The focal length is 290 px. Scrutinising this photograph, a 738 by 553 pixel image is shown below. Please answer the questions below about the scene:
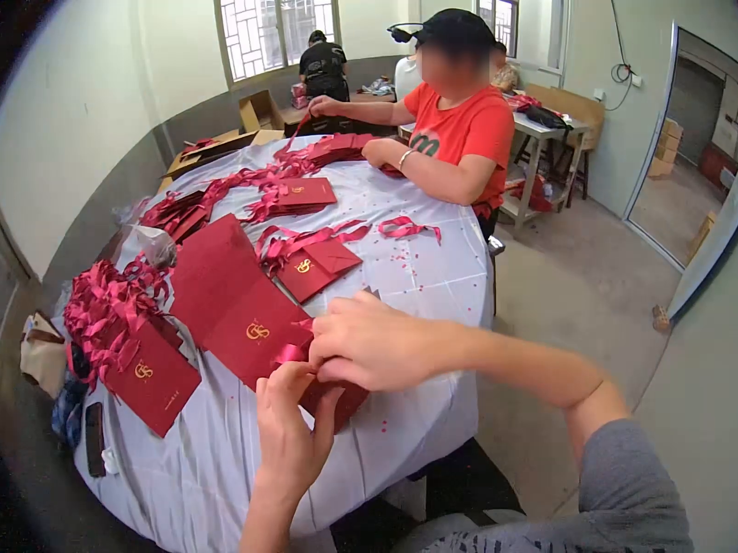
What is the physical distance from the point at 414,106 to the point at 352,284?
0.709 metres

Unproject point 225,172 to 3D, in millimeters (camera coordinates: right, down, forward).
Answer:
(-590, -413, 991)

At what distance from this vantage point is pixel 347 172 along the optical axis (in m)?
0.801

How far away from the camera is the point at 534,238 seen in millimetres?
1665

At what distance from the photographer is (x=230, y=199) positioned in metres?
0.808

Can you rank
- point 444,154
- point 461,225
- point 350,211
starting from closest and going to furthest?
point 461,225 → point 350,211 → point 444,154

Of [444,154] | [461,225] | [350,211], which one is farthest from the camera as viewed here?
[444,154]

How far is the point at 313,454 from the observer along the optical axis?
7.93 inches

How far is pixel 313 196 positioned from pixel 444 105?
465mm

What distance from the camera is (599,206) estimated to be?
211.2 cm

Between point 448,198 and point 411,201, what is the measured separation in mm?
91

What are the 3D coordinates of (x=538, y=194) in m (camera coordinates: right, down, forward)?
(1.342, -0.674, 1.920)

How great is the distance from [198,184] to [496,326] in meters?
1.409

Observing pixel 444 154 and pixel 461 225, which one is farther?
pixel 444 154

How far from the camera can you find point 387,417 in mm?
329

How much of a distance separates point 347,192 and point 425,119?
37.1cm

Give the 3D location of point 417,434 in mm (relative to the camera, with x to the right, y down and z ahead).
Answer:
(55, 195, 308)

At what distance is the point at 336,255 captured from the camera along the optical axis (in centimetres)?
53.5

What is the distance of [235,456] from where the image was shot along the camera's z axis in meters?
0.297

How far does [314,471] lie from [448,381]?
215 millimetres

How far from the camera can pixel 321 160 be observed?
850 millimetres
